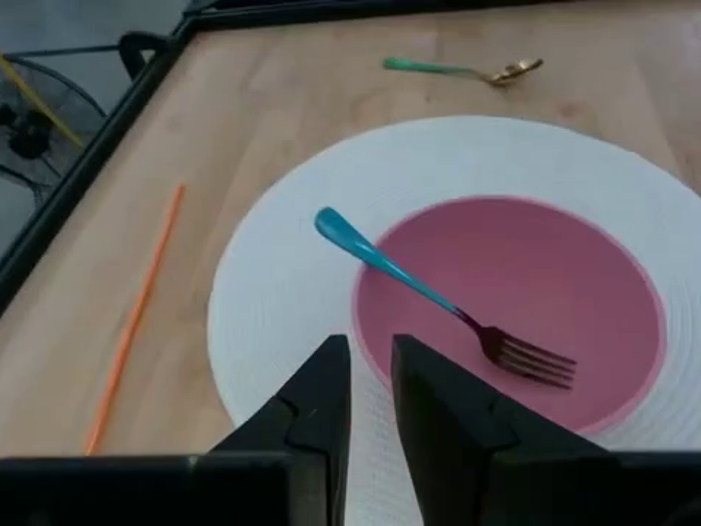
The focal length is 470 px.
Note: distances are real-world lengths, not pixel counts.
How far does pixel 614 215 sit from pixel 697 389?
13.6 cm

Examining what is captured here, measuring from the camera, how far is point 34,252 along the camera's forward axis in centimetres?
41.1

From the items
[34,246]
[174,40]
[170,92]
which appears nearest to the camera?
[34,246]

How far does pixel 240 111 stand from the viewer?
520mm

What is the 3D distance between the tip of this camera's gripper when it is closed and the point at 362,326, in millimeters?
134

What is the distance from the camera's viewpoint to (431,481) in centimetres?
8.0

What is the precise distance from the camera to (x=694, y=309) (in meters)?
0.304

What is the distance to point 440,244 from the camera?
297mm

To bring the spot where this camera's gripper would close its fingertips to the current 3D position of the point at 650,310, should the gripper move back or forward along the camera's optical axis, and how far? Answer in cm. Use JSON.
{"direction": "forward", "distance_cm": 12.1}

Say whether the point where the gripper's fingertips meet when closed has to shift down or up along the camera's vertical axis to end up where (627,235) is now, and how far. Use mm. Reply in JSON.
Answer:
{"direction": "up", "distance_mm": 39}

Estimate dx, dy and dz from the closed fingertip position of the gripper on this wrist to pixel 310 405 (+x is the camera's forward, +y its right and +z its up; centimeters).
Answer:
(-3.9, -1.0, -0.1)

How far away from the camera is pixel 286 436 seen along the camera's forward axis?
6.2 centimetres

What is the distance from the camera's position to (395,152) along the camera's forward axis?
1.438 ft

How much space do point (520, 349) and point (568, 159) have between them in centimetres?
20.2

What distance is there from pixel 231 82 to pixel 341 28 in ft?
0.535

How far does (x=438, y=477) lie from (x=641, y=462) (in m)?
0.046

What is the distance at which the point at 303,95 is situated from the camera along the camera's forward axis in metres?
0.522

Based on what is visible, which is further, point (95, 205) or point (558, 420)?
point (95, 205)

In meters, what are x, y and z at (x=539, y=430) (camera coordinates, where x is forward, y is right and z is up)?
(0.065, 0.025, -0.023)

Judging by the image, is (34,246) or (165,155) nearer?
(34,246)

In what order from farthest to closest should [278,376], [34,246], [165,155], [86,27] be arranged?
[86,27] > [165,155] > [34,246] > [278,376]

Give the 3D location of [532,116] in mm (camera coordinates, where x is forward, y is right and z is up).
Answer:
(450, 168, 136)

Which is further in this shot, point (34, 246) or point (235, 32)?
point (235, 32)

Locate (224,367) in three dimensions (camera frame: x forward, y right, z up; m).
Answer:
(0.316, -0.086, -0.071)

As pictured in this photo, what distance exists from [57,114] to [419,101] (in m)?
1.453

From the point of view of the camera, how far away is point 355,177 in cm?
42.3

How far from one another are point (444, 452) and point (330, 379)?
0.85 inches
